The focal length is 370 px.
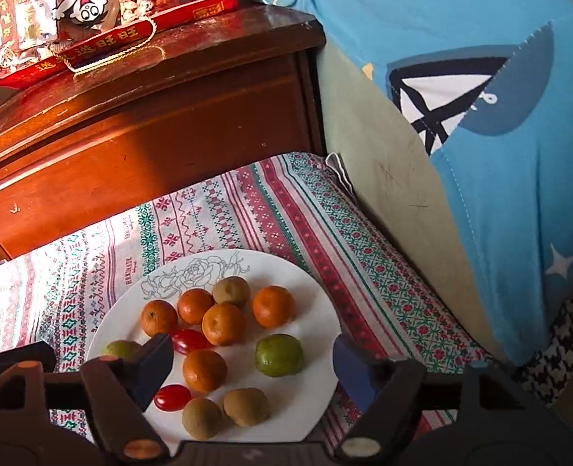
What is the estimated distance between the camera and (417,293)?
0.870ft

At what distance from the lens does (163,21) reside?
44.8 centimetres

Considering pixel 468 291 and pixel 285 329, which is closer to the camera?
pixel 468 291

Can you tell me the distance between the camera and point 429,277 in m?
0.28

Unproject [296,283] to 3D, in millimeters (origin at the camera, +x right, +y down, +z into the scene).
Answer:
(8, 40, 292)

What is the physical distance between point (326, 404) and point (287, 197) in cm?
22.7

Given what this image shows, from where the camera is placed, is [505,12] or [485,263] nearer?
[505,12]

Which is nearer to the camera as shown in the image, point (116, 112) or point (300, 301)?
point (300, 301)

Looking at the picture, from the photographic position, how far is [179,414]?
0.23 m

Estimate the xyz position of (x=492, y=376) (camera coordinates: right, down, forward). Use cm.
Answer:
(5.2, 3.4, 7.6)

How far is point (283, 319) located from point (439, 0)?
230 millimetres

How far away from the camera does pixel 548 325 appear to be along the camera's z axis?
0.18 metres

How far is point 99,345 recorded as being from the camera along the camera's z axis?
0.27 m

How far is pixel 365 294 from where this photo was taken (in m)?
0.28

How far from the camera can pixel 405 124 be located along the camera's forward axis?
0.24m

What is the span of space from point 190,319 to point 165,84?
0.22 m

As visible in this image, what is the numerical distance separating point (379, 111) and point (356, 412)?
0.22 m

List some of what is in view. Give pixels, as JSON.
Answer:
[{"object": "green fruit", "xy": [121, 349]}]
